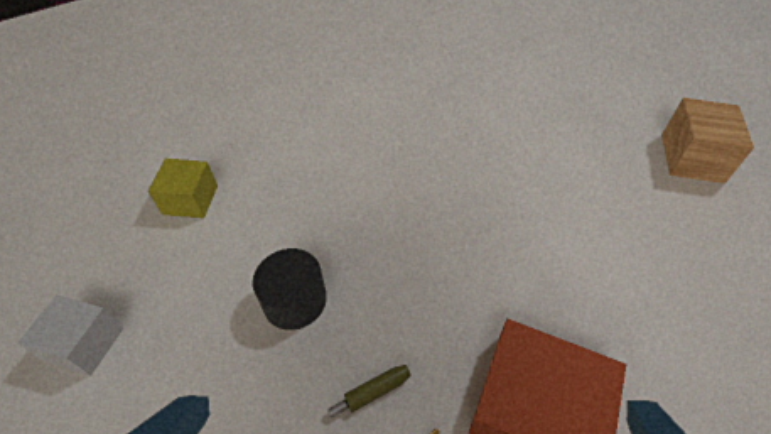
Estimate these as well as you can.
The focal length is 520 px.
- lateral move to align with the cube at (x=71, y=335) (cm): left 20
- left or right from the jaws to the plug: left
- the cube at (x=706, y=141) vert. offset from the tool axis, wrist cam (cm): up 2
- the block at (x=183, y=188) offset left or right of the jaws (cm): left 18
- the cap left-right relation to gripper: left
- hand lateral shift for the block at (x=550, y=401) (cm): right 5
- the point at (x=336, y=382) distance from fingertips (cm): 24
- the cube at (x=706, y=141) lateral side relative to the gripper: right
